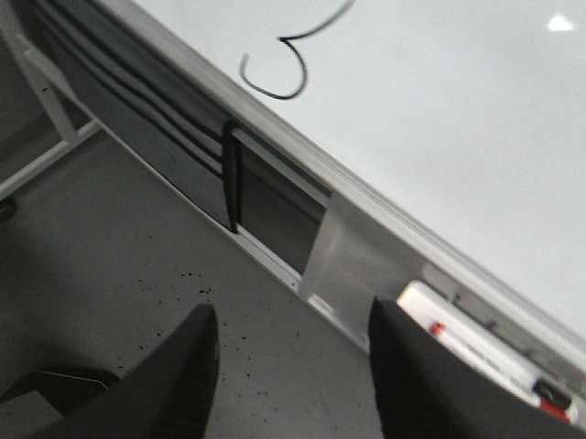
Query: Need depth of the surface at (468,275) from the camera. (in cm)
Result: Looks like 30.0cm.
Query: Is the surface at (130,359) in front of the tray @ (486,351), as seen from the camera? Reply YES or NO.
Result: NO
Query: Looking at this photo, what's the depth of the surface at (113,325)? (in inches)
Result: About 42.2in.
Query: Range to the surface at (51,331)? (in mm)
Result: Looks like 1052mm.
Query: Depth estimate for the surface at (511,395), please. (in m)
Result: 0.071m.
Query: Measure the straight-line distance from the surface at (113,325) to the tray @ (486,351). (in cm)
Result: I get 90.5cm.
